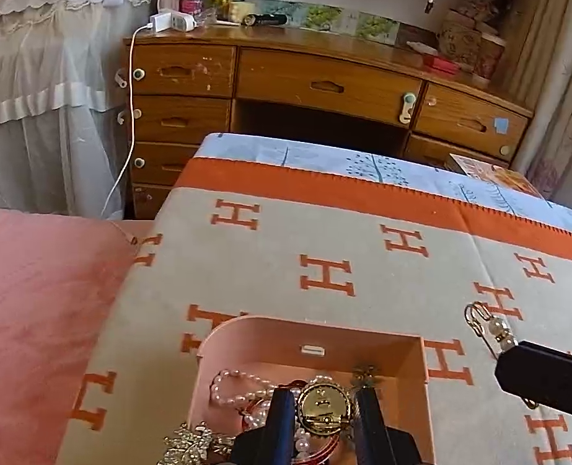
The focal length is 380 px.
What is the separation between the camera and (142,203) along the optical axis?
1.261m

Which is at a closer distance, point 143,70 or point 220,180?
point 220,180

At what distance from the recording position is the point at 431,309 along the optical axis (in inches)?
12.12

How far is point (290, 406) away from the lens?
0.105m

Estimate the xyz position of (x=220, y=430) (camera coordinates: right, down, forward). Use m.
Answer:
(-0.041, 0.115, 0.202)

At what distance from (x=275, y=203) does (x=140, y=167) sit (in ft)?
2.992

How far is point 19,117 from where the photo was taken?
952 millimetres

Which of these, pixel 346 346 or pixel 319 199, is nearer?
pixel 346 346

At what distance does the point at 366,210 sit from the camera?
0.419 m

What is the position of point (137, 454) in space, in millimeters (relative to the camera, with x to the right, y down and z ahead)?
(-92, 126, 185)

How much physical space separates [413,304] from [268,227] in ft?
0.509

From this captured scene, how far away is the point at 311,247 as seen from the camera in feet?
1.168

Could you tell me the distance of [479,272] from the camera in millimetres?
358

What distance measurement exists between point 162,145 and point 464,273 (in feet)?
3.278

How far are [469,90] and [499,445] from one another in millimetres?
957

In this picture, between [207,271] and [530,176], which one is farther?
[530,176]

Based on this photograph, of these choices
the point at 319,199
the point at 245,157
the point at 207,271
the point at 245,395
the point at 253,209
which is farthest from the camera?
the point at 245,157

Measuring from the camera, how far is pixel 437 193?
48.8 centimetres

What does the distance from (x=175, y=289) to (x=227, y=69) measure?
0.838 meters

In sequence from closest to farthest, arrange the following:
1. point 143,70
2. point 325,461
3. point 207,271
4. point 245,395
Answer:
point 325,461, point 245,395, point 207,271, point 143,70

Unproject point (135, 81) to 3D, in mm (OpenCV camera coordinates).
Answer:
(-435, -452, 989)

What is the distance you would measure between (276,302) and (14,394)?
320 mm

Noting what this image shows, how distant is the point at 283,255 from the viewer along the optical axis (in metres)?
0.342
